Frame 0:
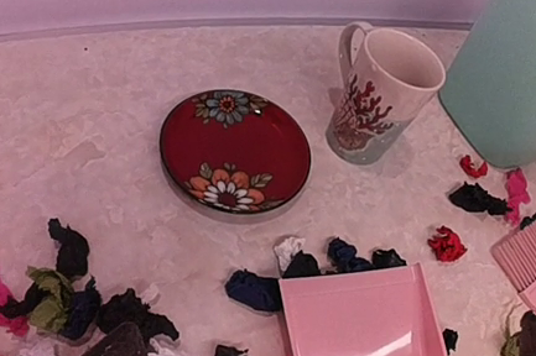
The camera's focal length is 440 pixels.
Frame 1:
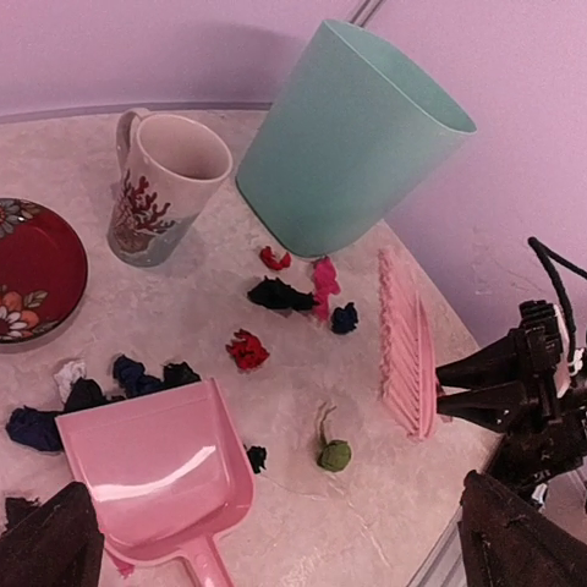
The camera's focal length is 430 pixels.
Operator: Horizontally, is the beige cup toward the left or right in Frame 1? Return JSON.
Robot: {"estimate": "left"}
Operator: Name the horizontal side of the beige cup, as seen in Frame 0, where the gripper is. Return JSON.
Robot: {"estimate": "left"}
